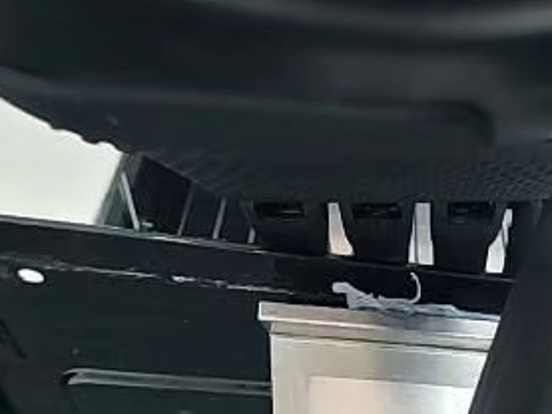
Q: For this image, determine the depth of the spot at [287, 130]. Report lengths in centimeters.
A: 6.5
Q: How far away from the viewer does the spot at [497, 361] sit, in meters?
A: 0.066
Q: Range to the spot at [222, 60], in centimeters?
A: 5.8
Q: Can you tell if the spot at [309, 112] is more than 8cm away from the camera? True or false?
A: false
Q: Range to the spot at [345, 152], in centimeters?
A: 7.0
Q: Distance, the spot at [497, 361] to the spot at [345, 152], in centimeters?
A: 3.0
